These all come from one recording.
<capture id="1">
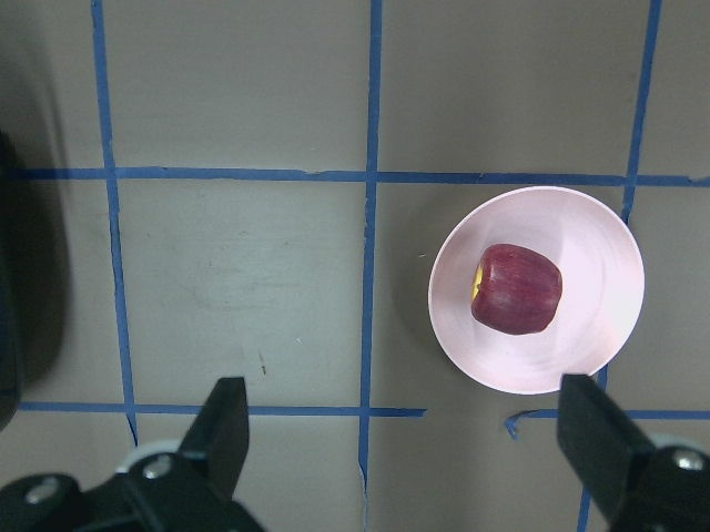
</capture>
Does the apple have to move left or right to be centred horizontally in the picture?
Left.
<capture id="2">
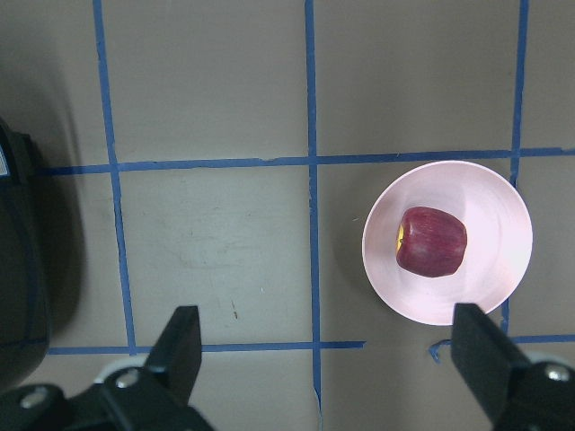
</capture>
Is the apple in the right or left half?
Right.
